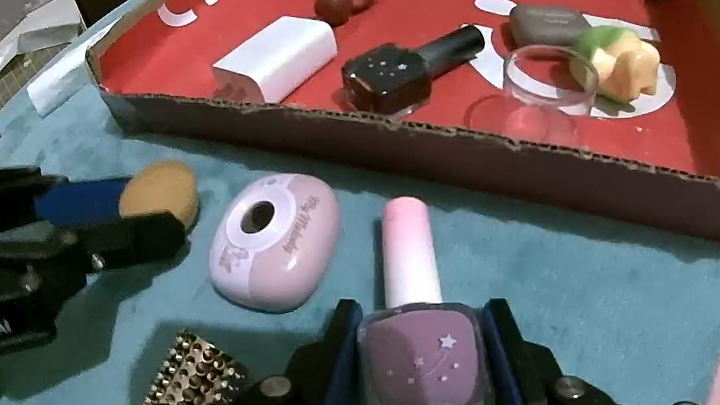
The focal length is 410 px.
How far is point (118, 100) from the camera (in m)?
0.171
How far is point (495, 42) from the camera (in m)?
0.227
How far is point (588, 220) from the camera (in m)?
0.146
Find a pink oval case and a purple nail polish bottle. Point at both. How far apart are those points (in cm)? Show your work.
Pink oval case: at (277, 234), depth ~ 12.3 cm
Purple nail polish bottle: at (424, 374), depth ~ 9.9 cm
Offset across the image ~ 5.8 cm
Depth offset = 12.3 - 9.9 = 2.4 cm
Distance = sqrt(offset across the image**2 + depth offset**2) = sqrt(5.8**2 + 2.4**2) = 6.3 cm
